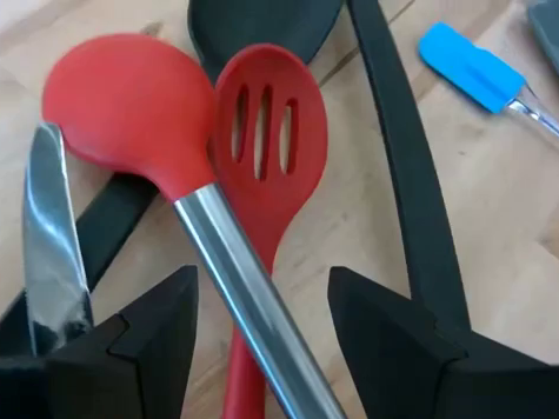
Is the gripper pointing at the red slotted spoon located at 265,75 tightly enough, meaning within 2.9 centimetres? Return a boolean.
false

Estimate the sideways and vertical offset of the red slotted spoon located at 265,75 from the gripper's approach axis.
Move the gripper 0.5 centimetres right and 5.6 centimetres up.

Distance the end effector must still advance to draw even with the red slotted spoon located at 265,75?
Around 8.8 centimetres to go.

